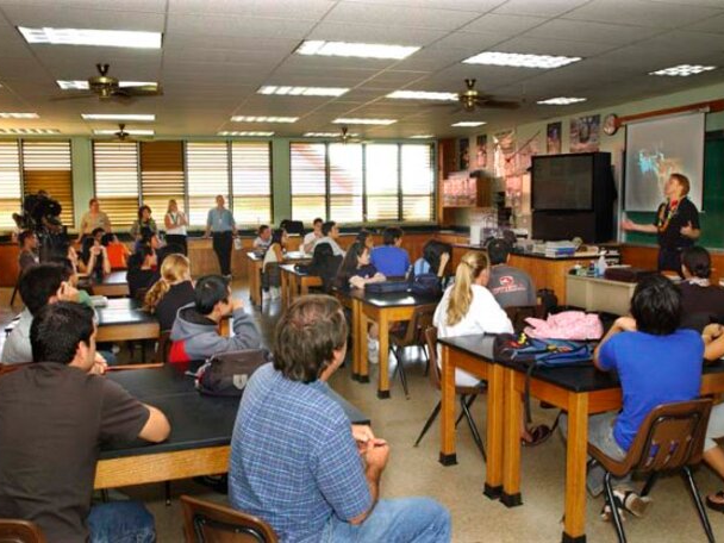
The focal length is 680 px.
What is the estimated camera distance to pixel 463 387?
12.7 ft

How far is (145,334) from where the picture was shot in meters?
4.55

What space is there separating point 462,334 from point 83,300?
2504 millimetres

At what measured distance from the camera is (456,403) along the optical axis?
491 centimetres

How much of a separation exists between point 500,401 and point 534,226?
808 cm

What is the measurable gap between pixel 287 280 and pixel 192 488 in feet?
17.0

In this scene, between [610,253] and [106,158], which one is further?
[106,158]

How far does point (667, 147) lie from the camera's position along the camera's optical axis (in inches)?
345

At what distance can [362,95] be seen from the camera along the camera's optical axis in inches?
343

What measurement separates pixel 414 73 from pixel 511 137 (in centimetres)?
582

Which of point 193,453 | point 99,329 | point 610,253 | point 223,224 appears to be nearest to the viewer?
point 193,453

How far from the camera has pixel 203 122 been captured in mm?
11137

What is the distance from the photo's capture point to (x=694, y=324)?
3951mm

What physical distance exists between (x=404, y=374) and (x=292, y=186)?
9.52 metres

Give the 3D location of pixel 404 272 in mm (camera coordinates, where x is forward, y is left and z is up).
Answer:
(7233, -449, -6)

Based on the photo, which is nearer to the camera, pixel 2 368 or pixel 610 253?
pixel 2 368

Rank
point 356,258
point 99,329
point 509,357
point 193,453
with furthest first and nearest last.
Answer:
1. point 356,258
2. point 99,329
3. point 509,357
4. point 193,453

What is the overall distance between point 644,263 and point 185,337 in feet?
25.2

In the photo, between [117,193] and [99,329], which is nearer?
[99,329]

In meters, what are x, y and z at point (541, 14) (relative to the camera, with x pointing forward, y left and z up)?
(5.04, -1.32, 1.89)

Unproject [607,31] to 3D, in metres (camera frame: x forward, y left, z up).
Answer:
(5.58, -2.00, 1.96)

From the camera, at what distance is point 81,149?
13132 millimetres

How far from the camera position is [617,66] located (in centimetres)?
703
